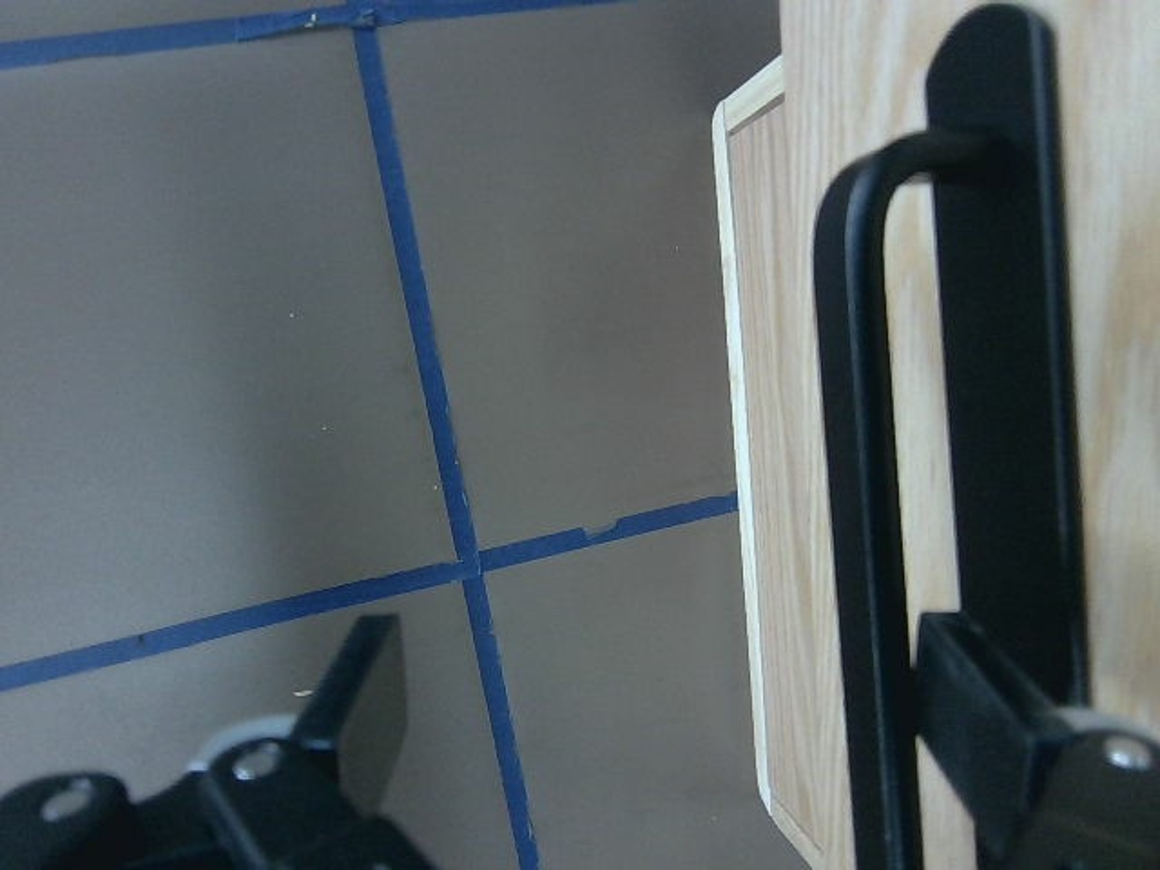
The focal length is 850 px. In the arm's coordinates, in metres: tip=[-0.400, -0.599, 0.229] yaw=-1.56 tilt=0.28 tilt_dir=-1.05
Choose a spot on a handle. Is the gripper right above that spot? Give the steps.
Handle: at (961, 361)
Going straight down, the gripper lands at: (509, 485)
Error right in the image ~ 0.067 m
Error up in the image ~ 0.051 m
Image right, in the arm's axes = (cos(yaw), sin(yaw)) = (cos(-1.56), sin(-1.56)) = (0.011, -1.000)
Image up, in the arm's axes = (-sin(yaw), cos(yaw)) = (1.000, 0.011)
Move = error right * image right + error up * image up = 0.067 * (0.011, -1.000) + 0.051 * (1.000, 0.011) = (0.052, -0.066) m
Target = tip + move = (-0.400, -0.599) + (0.052, -0.066) = (-0.348, -0.665) m
Distance to move = sqrt(0.052**2 + (-0.066)**2) = 0.084 m
Lined up (within 0.02 m)? 0.084 >= 0.02, so no
